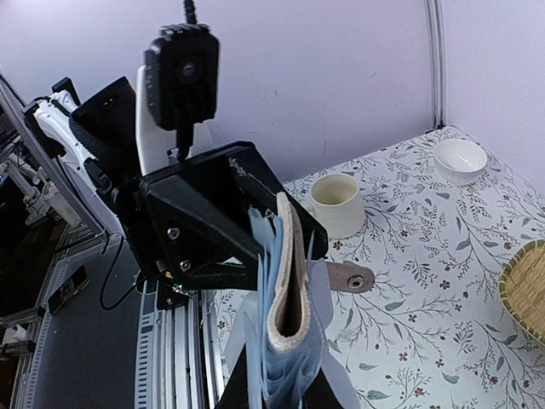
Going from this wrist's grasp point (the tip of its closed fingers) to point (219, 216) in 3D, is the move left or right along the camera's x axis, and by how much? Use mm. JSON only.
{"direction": "left", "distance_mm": 26}

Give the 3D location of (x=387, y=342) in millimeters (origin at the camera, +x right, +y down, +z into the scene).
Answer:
(163, 201, 364)

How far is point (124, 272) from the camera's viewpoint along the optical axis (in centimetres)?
63.1

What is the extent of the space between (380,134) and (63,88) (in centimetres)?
73.0

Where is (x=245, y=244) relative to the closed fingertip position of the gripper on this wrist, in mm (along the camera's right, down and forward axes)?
(-14, -34, 33)

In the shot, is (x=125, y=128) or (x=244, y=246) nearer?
(x=244, y=246)

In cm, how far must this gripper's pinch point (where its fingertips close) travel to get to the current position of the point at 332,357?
33.7

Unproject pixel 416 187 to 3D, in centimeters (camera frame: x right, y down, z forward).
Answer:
(30.4, -3.4, 56.6)

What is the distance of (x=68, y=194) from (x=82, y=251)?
21.5 cm

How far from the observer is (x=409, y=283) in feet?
1.382

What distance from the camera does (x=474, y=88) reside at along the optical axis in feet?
1.769

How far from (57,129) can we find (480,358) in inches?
26.21

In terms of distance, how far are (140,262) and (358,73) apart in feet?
2.126

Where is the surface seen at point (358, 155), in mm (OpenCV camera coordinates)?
(233, -132, 774)

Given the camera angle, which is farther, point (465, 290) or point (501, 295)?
point (465, 290)

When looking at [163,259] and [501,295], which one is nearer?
[163,259]

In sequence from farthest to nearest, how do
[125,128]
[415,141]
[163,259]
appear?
[415,141], [125,128], [163,259]

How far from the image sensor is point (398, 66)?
0.631 metres

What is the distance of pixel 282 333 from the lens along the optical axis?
0.064m

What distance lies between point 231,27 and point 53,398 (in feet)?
2.892

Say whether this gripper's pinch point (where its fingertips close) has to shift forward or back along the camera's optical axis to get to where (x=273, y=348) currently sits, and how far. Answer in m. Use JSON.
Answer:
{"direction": "back", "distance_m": 0.035}

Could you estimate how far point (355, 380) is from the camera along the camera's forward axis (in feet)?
1.108

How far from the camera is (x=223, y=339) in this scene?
1.454 feet

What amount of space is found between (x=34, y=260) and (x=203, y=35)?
10.961 ft

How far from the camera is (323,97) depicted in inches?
25.76

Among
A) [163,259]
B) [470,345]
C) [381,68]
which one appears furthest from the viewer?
[381,68]

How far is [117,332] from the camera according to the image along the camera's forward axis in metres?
0.502
